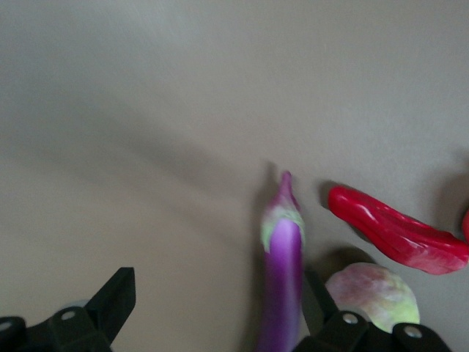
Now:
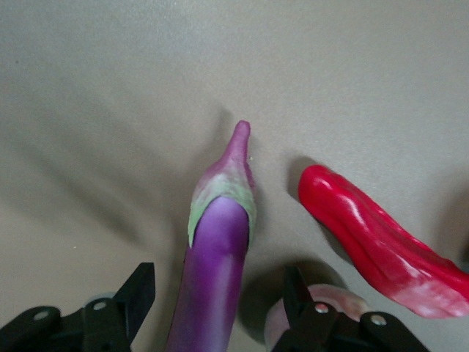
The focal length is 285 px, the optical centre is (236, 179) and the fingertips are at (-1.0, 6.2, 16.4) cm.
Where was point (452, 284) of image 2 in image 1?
[446, 249]
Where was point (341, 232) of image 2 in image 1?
[361, 226]
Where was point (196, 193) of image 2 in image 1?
[263, 218]
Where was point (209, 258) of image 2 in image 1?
[281, 257]
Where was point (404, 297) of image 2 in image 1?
[413, 262]
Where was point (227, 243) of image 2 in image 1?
[290, 247]
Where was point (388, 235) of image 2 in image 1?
[393, 223]
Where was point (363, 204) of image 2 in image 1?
[373, 206]
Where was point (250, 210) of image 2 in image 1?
[300, 224]
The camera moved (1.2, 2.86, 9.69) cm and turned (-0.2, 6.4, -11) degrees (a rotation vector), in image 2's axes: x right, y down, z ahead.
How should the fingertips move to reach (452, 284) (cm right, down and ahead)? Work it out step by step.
Same point in image 1: (446, 249)
Lens distortion: small
Corrected for the turn = (446, 249) rotated by (0.2, -6.4, 11) degrees = (385, 276)
Shift in x = 385 - 452 = -67 px
Pixels from centre = 385 - 236 = 149 px
Depth = (focal length * move right - pixels from centre * move ahead) / shift = (285 * 1.2 - 149 * 9.69) / (-67) = (342 - 1443.81) / (-67) = -1101.81 / (-67) = 16.4 cm
Right of the camera: about 12.6 cm
Down from the camera: about 6.2 cm
Offset = (right, down, depth) - fingertips = (12.6, 6.2, 16.4) - (-1.0, 6.2, 16.4) = (13.6, 0.0, 0.0) cm
Between the fingers? no
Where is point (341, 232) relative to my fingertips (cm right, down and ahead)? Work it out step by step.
Same point in image 1: (361, 226)
Lens distortion: small
Corrected for the turn = (361, 226) rotated by (0.2, -6.4, 11) degrees = (314, 242)
Shift in x = 314 - 341 = -27 px
Pixels from centre = 314 - 236 = 78 px
Depth = (focal length * move right - pixels from centre * move ahead) / shift = (285 * 1.2 - 78 * 9.69) / (-27) = (342 - 755.82) / (-27) = -413.82 / (-27) = 15.3 cm
Right of the camera = (x - centre x) * depth / focal length = (341 - 236) * 15.3 / 285 = 5.6 cm
Down from the camera = (y - centre y) * depth / focal length = (232 - 179) * 15.3 / 285 = 2.8 cm
Offset = (right, down, depth) - fingertips = (5.6, 2.8, 15.3) - (-1.0, 6.2, 16.4) = (6.6, -3.4, -1.1) cm
Between the fingers? no
